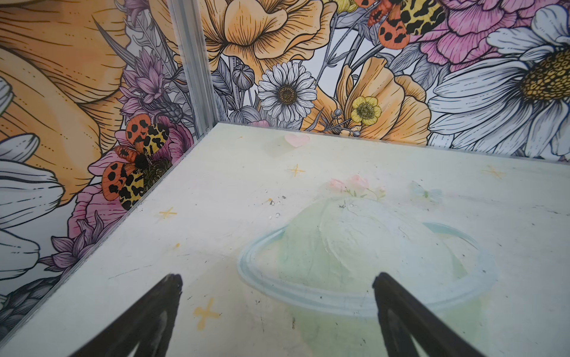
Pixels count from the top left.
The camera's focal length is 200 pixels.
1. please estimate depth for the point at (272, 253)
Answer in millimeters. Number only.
225
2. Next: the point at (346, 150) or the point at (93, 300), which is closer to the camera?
point at (93, 300)
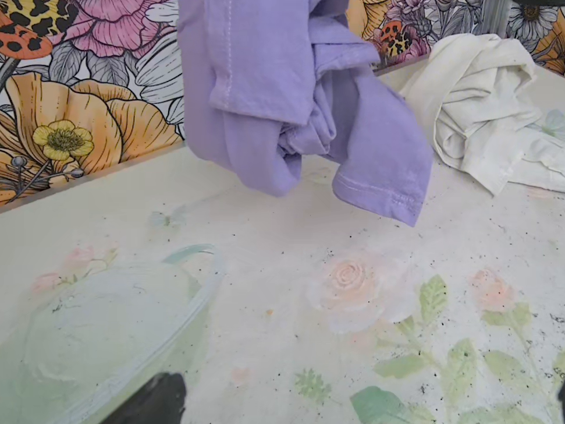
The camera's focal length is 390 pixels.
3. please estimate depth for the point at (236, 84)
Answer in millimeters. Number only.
264
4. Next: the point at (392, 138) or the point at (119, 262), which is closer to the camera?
point at (392, 138)
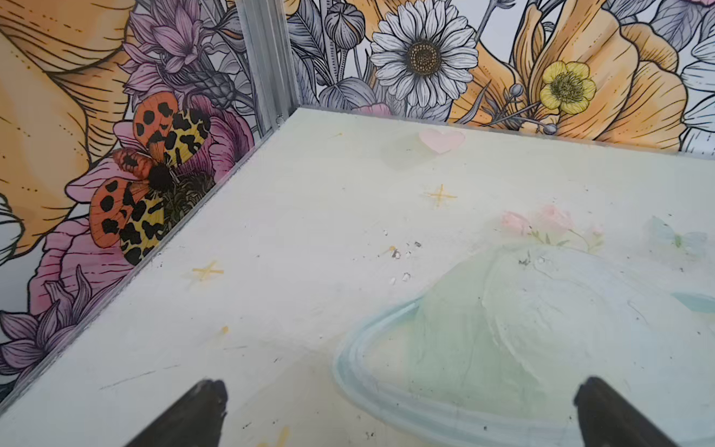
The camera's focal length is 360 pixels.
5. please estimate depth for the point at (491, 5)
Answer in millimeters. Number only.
358
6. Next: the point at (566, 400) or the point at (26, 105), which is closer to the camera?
point at (566, 400)
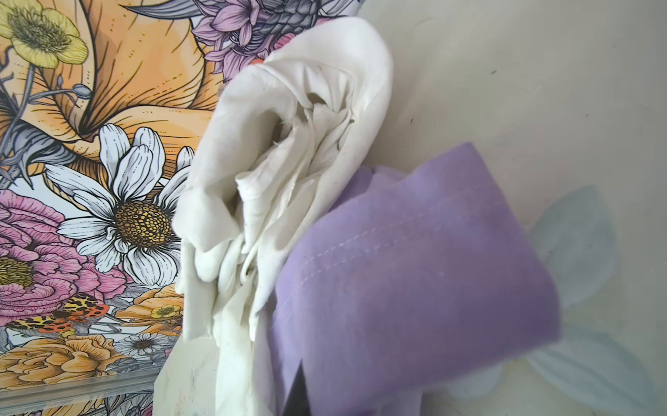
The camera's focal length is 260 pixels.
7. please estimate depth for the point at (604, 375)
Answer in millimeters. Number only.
104
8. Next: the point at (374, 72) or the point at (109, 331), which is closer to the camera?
point at (374, 72)
